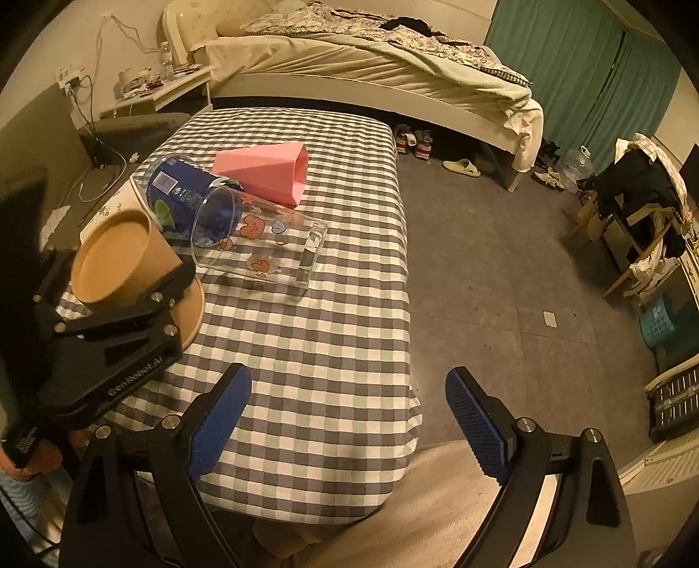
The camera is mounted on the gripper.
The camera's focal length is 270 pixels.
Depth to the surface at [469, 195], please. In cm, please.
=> 123.9 centimeters
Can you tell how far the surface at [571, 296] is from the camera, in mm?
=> 1011 millimeters
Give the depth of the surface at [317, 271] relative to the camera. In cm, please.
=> 23.7 centimeters
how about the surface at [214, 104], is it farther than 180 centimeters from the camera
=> No
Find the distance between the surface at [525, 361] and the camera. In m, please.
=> 0.791 meters
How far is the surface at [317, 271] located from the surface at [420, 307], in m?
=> 0.663 meters
